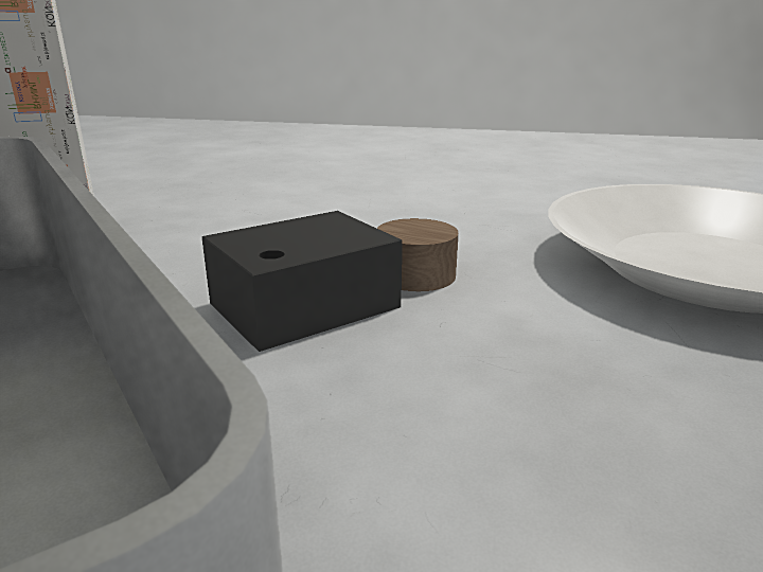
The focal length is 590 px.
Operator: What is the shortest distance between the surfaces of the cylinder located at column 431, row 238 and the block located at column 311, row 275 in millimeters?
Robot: 9 mm
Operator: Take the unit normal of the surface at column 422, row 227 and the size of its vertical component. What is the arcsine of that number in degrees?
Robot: 90 deg
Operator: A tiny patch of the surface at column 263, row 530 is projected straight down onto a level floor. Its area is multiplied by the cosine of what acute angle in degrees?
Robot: 90 deg
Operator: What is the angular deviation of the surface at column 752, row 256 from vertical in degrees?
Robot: 90 deg
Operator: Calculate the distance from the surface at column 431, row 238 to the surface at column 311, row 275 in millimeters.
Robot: 75 mm
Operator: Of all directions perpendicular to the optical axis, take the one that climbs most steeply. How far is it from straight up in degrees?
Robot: 24 deg
